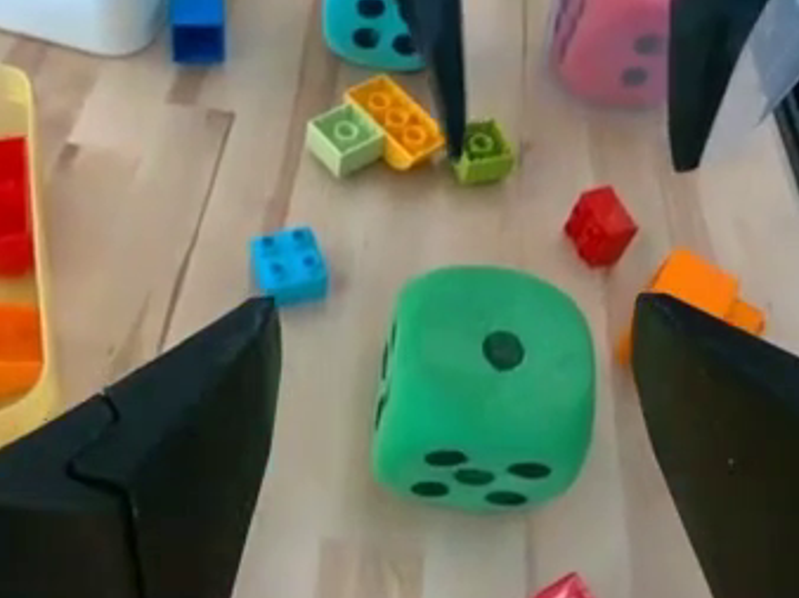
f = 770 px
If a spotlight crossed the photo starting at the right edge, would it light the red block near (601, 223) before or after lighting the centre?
before
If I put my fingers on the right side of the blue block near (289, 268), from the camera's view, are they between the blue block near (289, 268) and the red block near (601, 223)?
yes
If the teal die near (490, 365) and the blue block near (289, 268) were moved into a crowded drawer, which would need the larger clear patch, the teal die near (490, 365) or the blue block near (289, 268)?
the teal die
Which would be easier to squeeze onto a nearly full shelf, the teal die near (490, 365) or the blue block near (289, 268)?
the blue block
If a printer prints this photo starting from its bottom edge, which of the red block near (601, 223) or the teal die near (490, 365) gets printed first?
the teal die
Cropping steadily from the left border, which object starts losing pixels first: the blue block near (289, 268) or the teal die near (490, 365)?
the blue block
